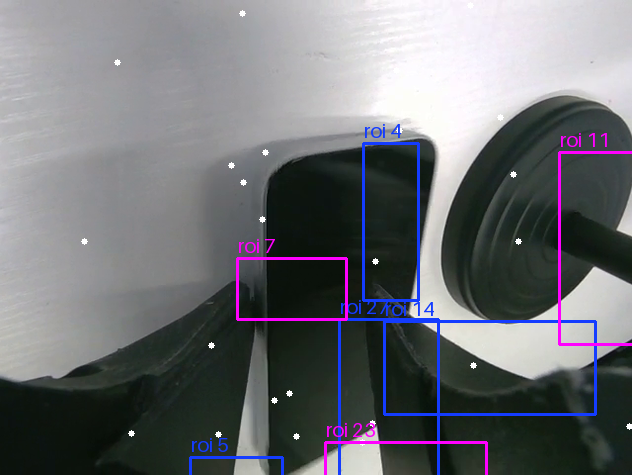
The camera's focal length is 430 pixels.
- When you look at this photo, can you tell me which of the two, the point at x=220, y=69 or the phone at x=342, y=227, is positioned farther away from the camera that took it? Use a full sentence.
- Out of the point at x=220, y=69 and the phone at x=342, y=227, the one further from the camera is the phone at x=342, y=227.
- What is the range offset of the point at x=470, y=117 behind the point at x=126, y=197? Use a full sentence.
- The camera's distance to the point at x=470, y=117 is greater than its distance to the point at x=126, y=197 by 4.4 cm.
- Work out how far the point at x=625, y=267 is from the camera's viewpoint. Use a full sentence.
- The distance from the camera to the point at x=625, y=267 is 16.9 cm.
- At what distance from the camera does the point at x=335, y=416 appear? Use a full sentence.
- Looking through the camera, the point at x=335, y=416 is about 18.9 cm away.
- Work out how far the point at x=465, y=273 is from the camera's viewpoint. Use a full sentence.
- From the viewpoint of this photo, the point at x=465, y=273 is 19.0 cm away.
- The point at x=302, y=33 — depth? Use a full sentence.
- The distance from the camera to the point at x=302, y=33 is 12.3 cm.
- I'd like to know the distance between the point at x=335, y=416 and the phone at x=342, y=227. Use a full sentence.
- The vector from the point at x=335, y=416 to the phone at x=342, y=227 has a length of 9.2 cm.
